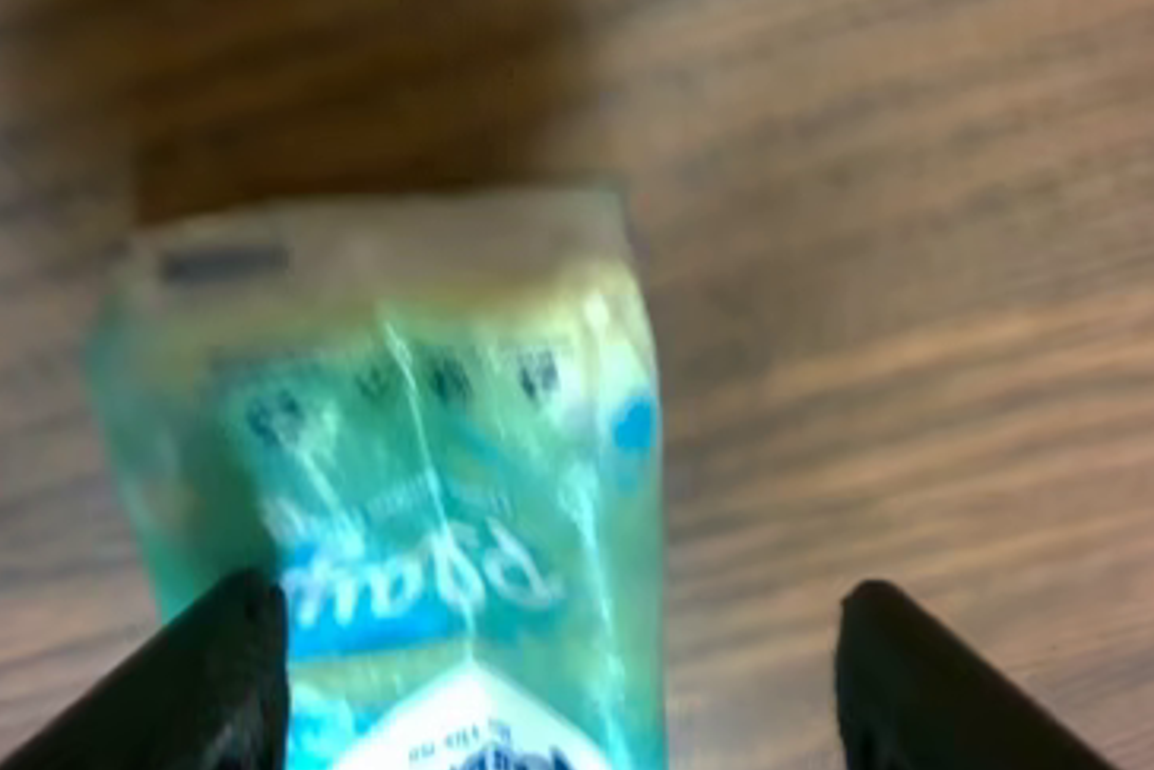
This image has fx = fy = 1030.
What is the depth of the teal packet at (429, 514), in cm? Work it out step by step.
Physical size ≈ 4.7 cm
Edges: (136, 530), (662, 502)
Size in the image = √((662 − 136)² + (530 − 502)²) = 527 px
Distance = focal length × physical size / size in the image = 1030 × 4.7 / 527 = 9.2 cm
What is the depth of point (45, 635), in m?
0.12
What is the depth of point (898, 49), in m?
0.12
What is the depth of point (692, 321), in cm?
12.5
